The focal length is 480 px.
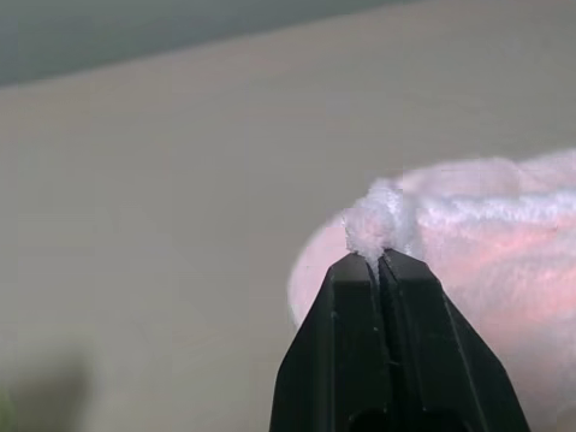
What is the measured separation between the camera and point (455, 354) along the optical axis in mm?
64

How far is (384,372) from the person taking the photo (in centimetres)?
6.1

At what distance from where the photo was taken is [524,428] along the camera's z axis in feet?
0.18

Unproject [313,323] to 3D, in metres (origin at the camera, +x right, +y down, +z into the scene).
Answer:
(0.004, 0.017, 0.073)

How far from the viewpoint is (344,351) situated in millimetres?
64

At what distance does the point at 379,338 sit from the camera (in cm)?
6.7

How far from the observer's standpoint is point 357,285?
7.8 centimetres

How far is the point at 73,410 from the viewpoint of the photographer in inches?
7.06

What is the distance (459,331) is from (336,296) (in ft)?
0.07

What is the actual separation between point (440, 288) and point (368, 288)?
12 mm

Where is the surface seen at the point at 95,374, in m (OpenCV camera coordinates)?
(-0.076, 0.063, 0.192)

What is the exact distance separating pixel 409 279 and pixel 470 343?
15mm

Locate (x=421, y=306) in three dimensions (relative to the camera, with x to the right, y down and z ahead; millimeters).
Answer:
(21, 14, 71)

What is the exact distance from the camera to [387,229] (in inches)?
3.86

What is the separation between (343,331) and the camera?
0.07 metres
